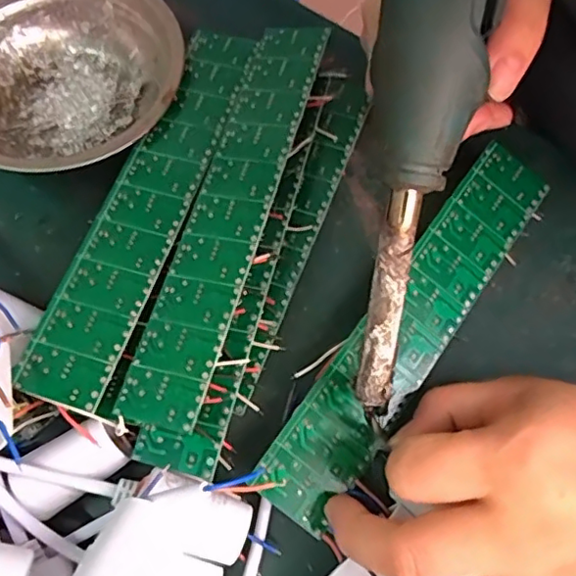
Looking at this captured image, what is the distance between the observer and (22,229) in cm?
30.3

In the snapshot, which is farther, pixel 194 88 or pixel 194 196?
pixel 194 88

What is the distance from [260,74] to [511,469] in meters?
0.210

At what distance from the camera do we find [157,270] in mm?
252

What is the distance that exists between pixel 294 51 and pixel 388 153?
112 mm

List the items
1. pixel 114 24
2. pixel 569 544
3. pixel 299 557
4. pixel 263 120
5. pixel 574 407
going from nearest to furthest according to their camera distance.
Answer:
pixel 569 544 < pixel 574 407 < pixel 299 557 < pixel 263 120 < pixel 114 24

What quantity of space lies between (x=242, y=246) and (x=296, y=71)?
98 mm

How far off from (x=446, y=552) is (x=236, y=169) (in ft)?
0.576

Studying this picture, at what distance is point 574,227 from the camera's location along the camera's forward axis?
303 millimetres

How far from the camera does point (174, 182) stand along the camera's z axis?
273 mm

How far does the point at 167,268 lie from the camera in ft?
0.832

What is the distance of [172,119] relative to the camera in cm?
29.0

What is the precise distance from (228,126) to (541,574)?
0.222 metres

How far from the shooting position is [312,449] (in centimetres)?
24.8

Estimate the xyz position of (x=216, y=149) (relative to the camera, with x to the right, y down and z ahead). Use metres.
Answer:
(-0.034, -0.066, 0.279)

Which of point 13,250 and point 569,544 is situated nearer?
point 569,544

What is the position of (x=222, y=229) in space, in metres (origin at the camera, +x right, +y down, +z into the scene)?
(-0.028, -0.025, 0.254)

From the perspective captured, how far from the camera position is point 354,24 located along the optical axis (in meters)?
1.360

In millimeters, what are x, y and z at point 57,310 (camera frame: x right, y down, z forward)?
(-97, 9, 246)

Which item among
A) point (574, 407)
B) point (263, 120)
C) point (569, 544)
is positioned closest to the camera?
point (569, 544)

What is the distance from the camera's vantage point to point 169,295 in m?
0.246

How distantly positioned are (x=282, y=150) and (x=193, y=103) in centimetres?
6.2

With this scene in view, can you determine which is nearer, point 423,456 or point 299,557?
point 423,456
